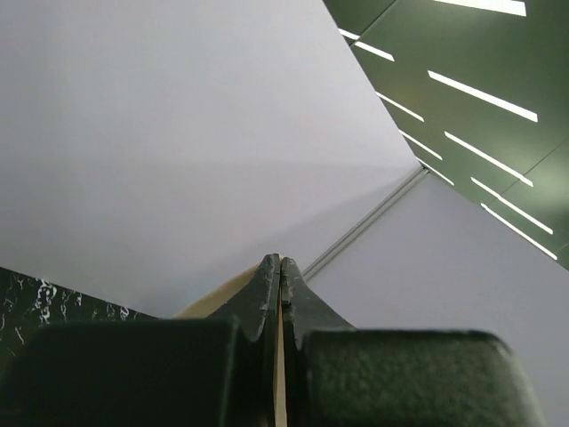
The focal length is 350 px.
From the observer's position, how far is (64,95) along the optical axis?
2.104ft

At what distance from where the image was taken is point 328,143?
0.949 meters

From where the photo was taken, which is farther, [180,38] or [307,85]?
[307,85]

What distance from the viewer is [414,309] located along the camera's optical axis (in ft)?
3.300

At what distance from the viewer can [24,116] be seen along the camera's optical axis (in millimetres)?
637

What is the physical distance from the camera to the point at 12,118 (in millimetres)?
632

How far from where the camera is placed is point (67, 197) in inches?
29.77

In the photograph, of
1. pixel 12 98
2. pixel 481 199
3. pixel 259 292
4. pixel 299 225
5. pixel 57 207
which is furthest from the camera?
pixel 299 225

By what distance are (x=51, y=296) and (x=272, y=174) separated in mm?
627

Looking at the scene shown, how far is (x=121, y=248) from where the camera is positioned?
0.892 meters

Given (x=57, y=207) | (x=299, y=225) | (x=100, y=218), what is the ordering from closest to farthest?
(x=57, y=207) < (x=100, y=218) < (x=299, y=225)

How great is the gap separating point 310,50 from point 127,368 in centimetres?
84.2

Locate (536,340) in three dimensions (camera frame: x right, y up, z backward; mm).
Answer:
(608, -299, -831)

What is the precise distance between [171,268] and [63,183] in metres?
0.368

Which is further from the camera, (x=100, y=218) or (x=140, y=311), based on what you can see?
(x=140, y=311)

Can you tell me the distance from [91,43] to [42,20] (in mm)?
72

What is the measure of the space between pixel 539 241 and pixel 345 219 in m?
0.531

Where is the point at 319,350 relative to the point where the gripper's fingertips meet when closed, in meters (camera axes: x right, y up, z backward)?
(0.006, 0.005, 0.112)

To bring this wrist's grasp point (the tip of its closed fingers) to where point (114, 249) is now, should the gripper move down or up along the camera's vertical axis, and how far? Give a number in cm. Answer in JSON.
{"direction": "down", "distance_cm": 6.5}

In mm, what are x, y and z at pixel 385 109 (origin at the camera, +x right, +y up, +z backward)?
(276, 296, -957)

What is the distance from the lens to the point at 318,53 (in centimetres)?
78.8

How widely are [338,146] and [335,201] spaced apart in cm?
19.4

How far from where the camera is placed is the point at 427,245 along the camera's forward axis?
1066mm

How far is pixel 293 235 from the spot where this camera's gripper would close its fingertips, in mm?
956

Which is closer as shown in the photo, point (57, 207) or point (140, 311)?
point (57, 207)

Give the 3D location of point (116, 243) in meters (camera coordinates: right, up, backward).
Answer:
(-0.431, -0.067, -0.875)

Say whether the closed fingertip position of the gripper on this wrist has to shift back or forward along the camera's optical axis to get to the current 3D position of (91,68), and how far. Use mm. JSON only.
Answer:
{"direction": "forward", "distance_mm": 484}
